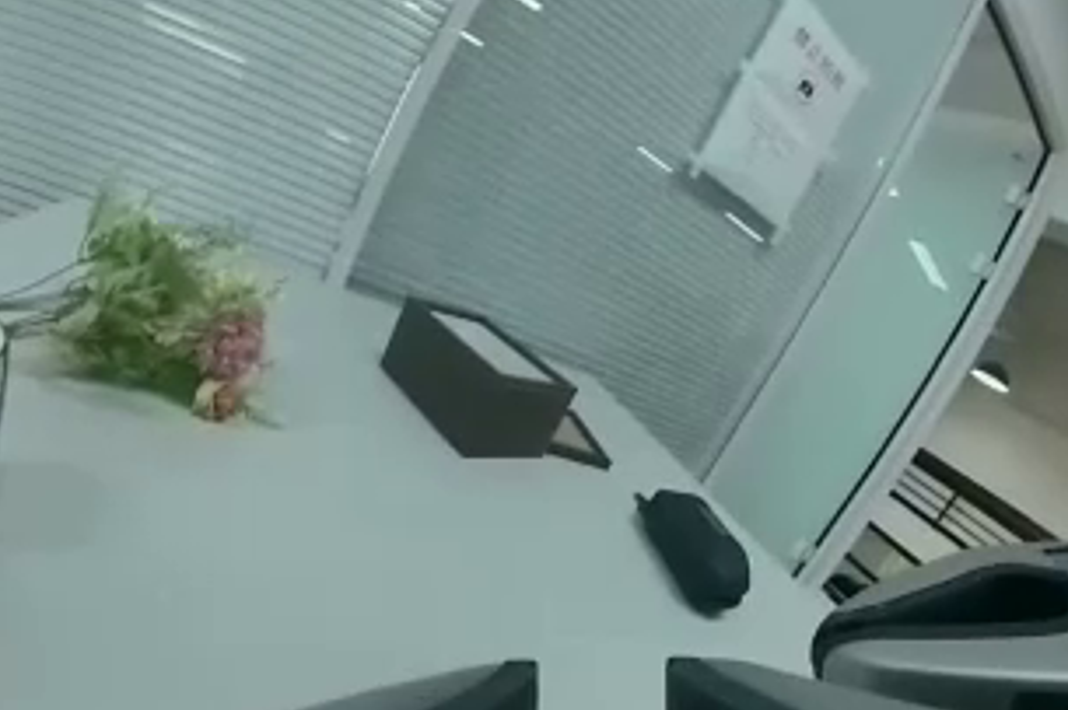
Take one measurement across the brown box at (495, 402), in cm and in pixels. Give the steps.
Real span ≈ 22.9 cm
Opposite edges: (396, 328), (550, 444)
Span in pixels = sqrt((550 - 396)^2 + (444 - 328)^2) = 193 px
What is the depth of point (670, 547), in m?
0.524
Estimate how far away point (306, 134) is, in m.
0.716
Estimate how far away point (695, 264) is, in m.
1.182
